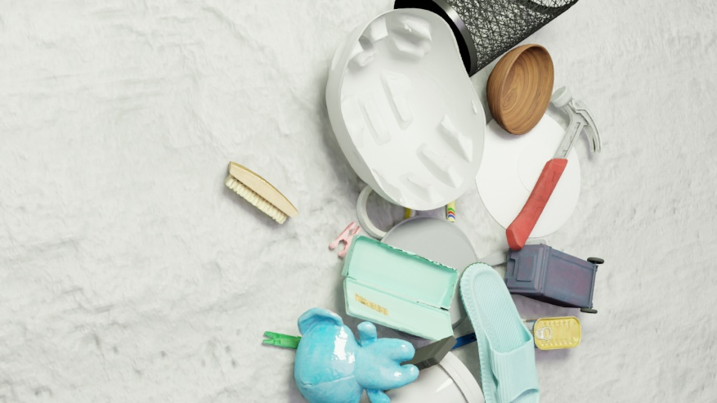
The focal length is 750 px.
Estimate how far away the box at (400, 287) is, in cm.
110.9
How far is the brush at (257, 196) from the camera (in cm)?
106.8
